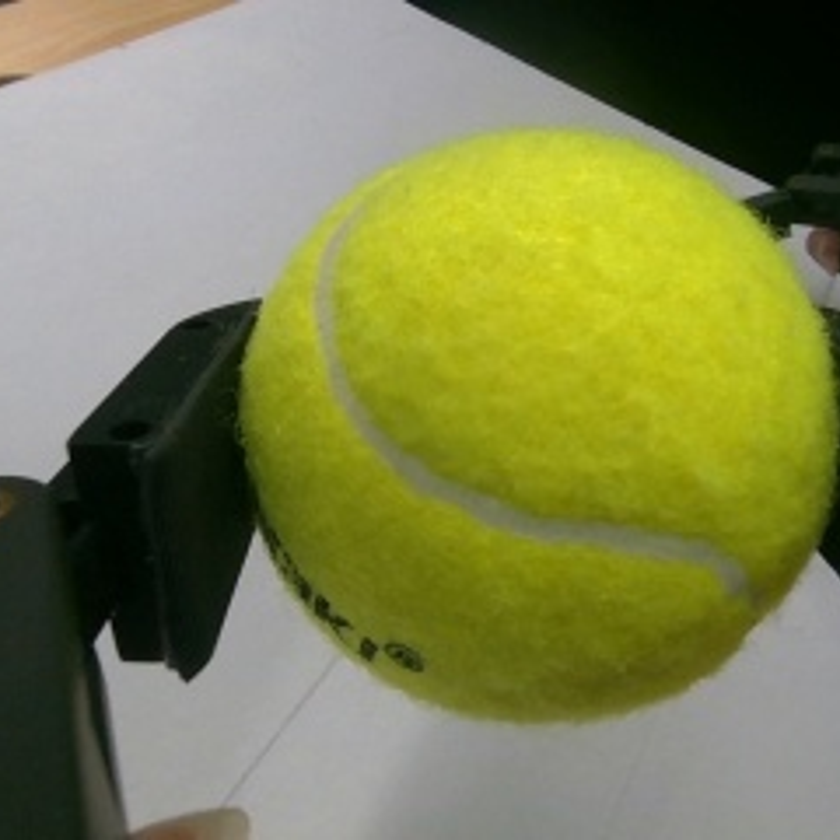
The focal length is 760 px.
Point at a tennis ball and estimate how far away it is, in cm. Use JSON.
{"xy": [540, 407], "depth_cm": 7.1}
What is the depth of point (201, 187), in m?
0.349
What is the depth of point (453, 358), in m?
0.072
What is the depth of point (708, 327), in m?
0.074
